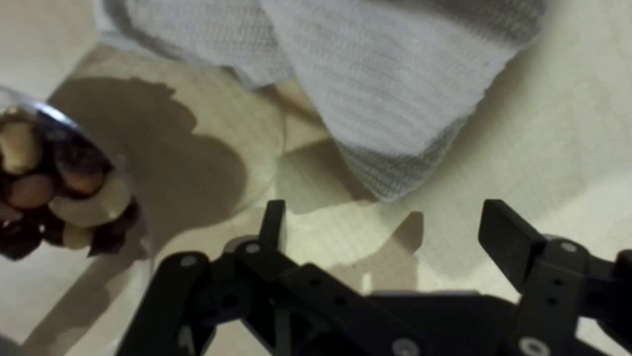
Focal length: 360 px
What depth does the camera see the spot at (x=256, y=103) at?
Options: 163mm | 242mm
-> 163mm
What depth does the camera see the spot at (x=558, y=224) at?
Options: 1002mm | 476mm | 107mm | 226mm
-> 226mm
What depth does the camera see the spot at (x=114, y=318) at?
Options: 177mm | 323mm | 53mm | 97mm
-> 177mm
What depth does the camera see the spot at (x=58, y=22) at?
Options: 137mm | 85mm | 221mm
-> 137mm
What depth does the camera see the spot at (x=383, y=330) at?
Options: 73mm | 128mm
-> 73mm
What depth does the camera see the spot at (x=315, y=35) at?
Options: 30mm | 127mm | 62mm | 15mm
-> 127mm
